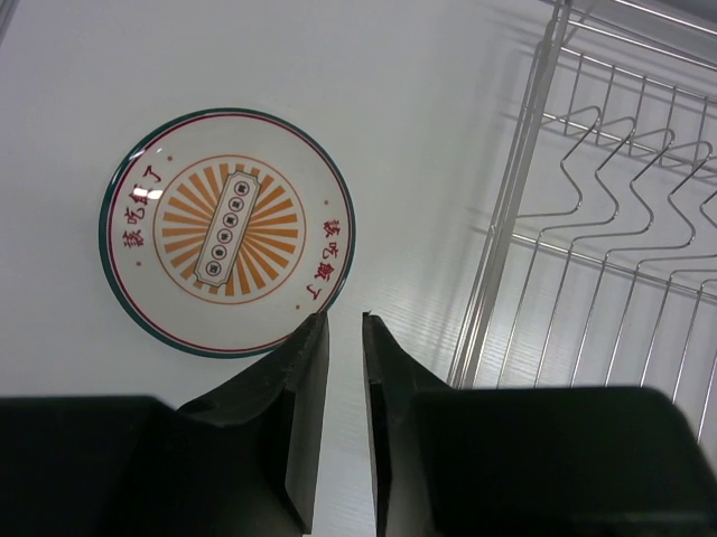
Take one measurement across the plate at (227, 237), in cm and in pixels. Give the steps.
True span ≈ 20.0 cm
Edges: (123, 306), (327, 154)
Apparent span = √((327 − 123)² + (306 − 154)²) = 254 px
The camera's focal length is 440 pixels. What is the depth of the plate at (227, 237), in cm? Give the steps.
Distance from the camera = focal length × true span / apparent span = 440 × 20.0 / 254 = 34.6 cm
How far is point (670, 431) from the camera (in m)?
0.033
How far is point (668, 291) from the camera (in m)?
0.385
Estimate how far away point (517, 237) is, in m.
0.379
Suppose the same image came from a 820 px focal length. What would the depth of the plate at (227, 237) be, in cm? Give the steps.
Distance from the camera = focal length × true span / apparent span = 820 × 20.0 / 254 = 64.6 cm
